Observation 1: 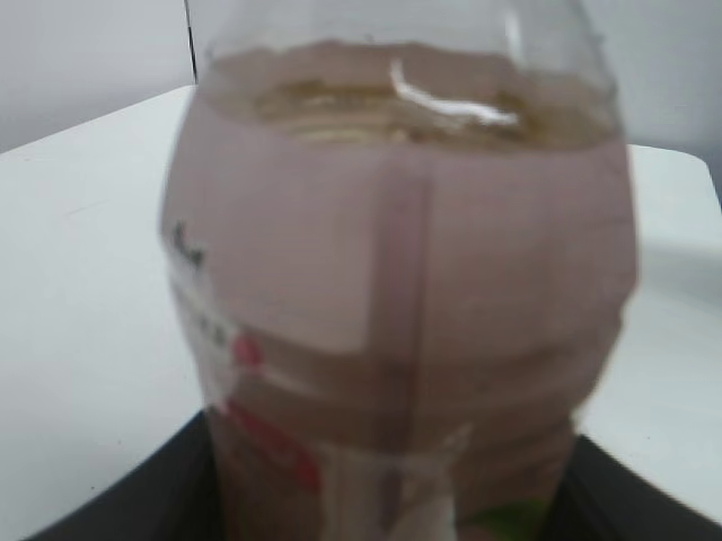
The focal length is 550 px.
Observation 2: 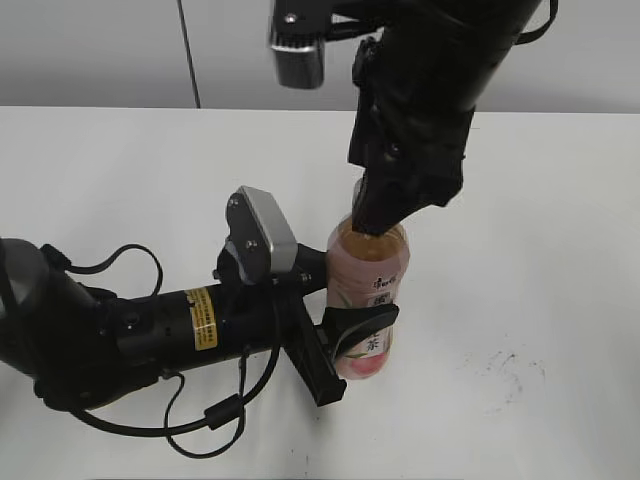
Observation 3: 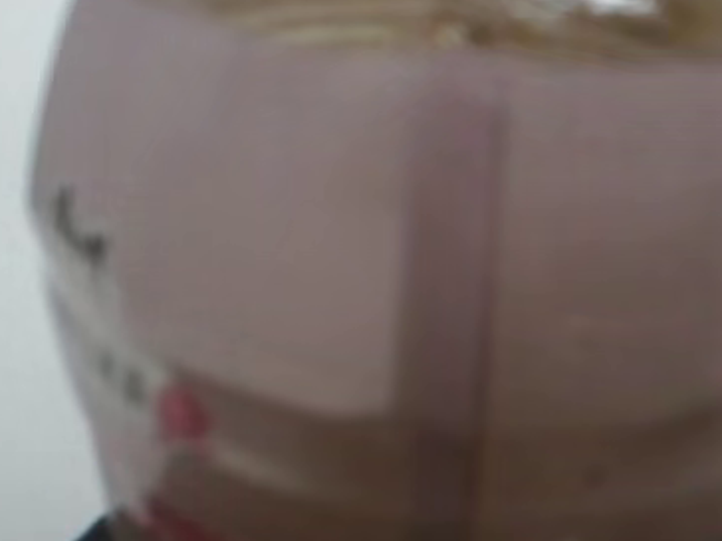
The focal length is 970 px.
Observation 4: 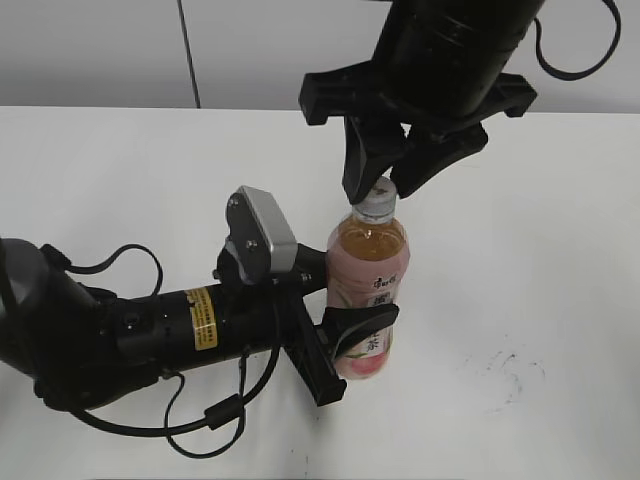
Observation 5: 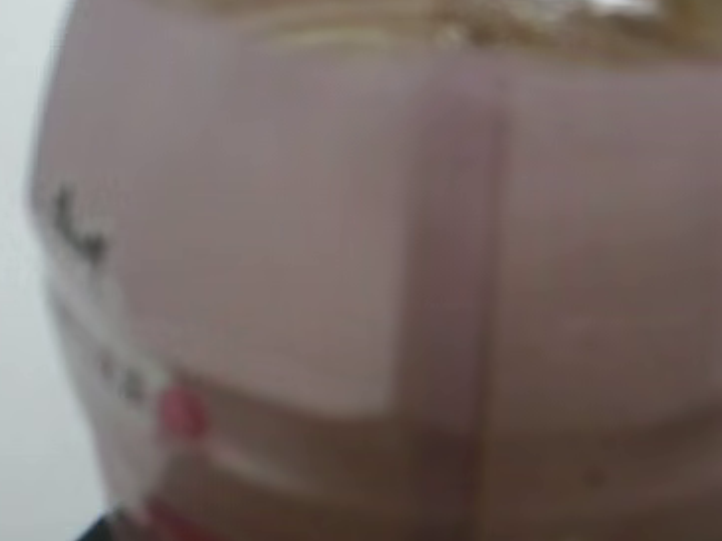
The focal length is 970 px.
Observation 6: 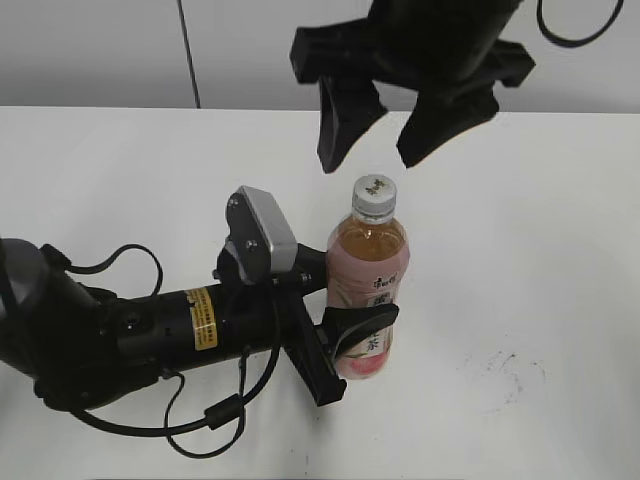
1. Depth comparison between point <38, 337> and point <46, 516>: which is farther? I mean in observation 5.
Point <38, 337>
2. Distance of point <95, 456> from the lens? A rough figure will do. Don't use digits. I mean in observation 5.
Two hundred forty-seven millimetres
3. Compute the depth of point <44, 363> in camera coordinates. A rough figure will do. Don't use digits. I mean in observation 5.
Two hundred seventy-three millimetres
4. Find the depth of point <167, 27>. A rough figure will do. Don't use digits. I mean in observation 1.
Five hundred sixty millimetres
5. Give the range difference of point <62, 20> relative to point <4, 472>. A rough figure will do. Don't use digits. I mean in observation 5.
Two hundred twenty-nine millimetres
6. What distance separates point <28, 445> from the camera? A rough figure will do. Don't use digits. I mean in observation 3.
Two hundred forty-seven millimetres
